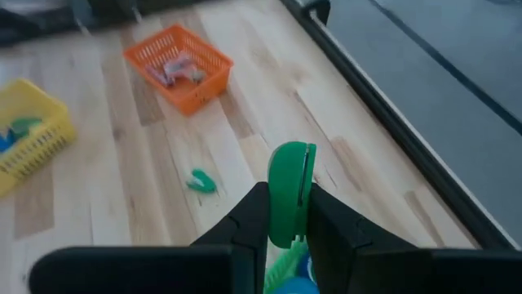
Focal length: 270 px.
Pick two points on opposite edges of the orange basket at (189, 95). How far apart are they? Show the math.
True size ≈ 15.4 cm
Opposite edges: (153, 36), (216, 96)
Apparent size = √((216 − 153)² + (96 − 36)²) = 87 px
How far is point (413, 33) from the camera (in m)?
1.926
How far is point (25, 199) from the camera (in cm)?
35.5
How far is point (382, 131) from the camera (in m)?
0.423
